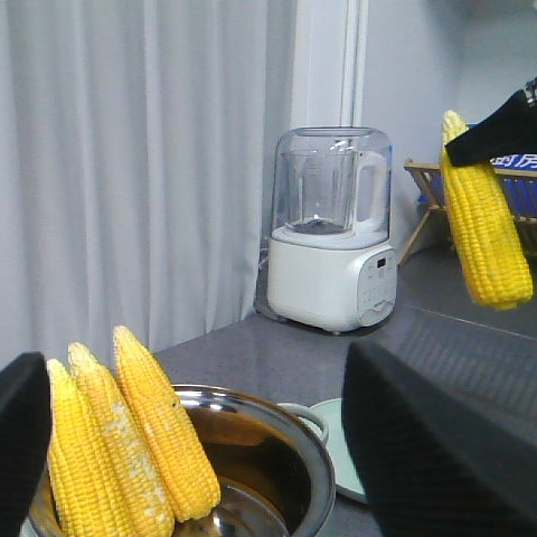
the bright yellow husked cob at (139,480) offset from gripper (L/R) = 4.0 centimetres to the left
the bright yellow husked cob at (139,480) axial distance ahead of gripper = 25.0 centimetres
